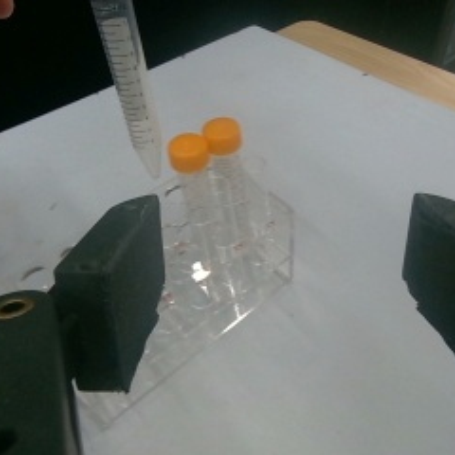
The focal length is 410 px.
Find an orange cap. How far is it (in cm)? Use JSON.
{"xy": [220, 127], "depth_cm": 22.0}
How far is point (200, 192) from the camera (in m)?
0.229
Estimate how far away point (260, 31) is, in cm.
57.2
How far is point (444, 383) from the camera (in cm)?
24.3
